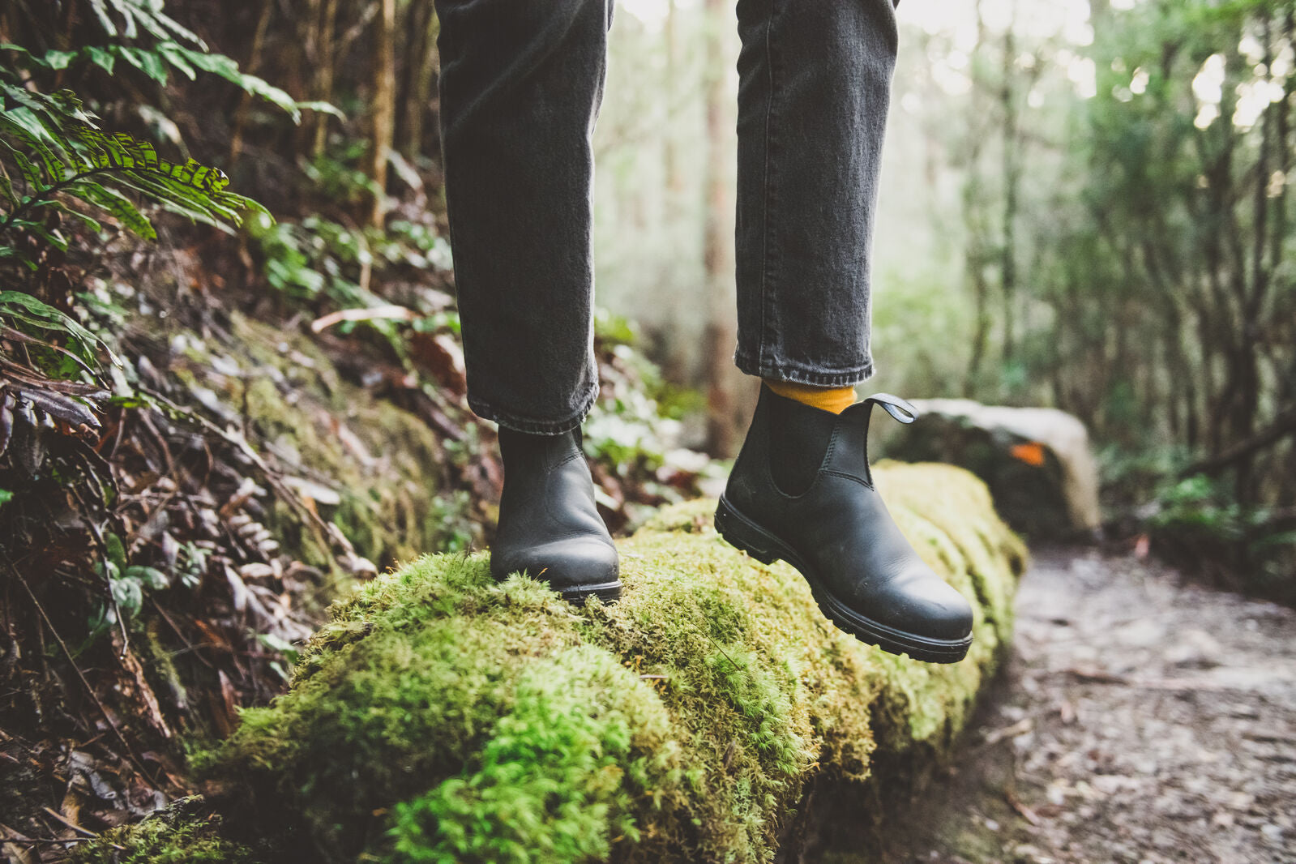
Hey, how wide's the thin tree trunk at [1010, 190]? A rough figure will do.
roughly 0.07 metres
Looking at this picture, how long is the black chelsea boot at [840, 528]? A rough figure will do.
roughly 0.28 metres
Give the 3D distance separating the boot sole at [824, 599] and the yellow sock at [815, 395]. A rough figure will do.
roughly 0.18 metres
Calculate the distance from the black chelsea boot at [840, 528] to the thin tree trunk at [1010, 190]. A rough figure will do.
roughly 4.09 metres
